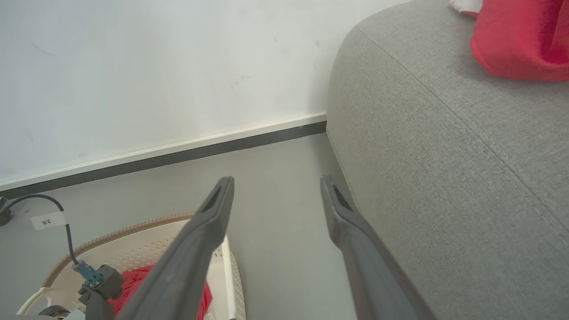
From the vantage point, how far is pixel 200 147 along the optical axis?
626 millimetres

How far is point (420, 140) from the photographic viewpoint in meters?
0.204

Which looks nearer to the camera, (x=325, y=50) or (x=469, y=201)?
(x=469, y=201)

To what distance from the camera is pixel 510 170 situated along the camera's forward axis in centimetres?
14.2

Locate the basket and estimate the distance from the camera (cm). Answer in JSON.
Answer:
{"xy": [133, 248], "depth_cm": 39.0}

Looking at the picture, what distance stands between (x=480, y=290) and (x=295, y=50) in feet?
1.641

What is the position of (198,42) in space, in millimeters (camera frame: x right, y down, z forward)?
(-176, -276, 439)

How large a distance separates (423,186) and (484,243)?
0.211 feet

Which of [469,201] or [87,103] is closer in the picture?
[469,201]

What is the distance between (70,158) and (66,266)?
411 mm

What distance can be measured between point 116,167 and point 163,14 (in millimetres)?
458

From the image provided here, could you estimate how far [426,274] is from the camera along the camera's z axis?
0.195 meters

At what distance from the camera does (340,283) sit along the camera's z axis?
400 millimetres

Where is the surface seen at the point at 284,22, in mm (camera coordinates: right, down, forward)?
(0, -314, 434)

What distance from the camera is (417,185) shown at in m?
0.204

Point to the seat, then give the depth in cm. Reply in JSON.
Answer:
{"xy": [445, 156], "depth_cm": 18.0}

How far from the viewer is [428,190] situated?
0.631 ft

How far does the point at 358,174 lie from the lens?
0.336m

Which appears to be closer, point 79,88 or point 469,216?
point 469,216

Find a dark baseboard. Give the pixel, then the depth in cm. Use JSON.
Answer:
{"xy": [200, 150], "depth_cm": 63.2}
